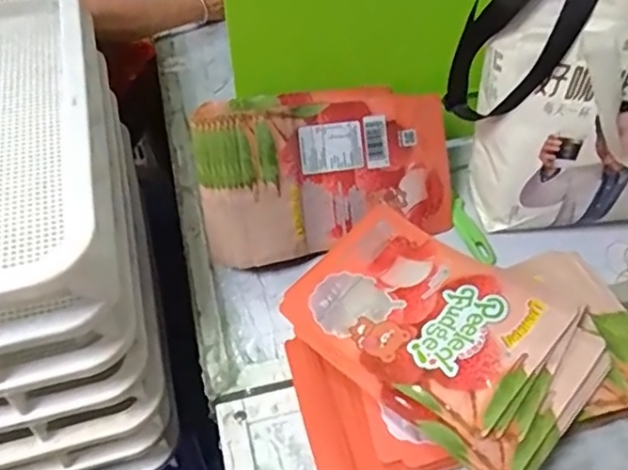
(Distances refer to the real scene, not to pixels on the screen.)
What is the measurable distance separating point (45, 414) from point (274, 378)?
0.21 meters

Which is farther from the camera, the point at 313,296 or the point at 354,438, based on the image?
the point at 313,296

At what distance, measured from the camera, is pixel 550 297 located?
1.850 ft

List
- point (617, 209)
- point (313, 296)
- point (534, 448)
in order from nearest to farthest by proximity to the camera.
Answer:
point (534, 448) → point (313, 296) → point (617, 209)

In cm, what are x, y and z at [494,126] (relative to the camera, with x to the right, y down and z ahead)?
(18.6, -11.2, 65.1)

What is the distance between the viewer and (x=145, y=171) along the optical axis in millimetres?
1663

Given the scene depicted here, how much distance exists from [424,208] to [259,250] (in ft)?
0.65

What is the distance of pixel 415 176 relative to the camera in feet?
2.28

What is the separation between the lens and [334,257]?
645mm

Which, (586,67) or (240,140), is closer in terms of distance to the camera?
(586,67)

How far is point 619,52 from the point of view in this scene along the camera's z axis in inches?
21.58

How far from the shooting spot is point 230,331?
639 mm

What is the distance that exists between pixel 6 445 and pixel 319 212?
1.269ft

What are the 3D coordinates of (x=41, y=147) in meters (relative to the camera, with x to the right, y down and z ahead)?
(-0.246, -0.079, 0.568)

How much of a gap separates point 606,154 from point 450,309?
0.22 metres

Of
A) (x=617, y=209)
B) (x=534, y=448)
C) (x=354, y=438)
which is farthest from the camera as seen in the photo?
(x=617, y=209)

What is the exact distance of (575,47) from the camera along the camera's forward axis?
55.8 centimetres

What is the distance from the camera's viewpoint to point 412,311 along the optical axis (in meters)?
0.59

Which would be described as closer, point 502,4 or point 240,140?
point 502,4

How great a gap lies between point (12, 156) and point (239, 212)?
21.4cm

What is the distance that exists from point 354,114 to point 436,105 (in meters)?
0.10

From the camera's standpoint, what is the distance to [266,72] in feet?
2.27

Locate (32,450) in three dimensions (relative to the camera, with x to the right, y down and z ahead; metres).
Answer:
(-0.275, 0.211, 0.615)
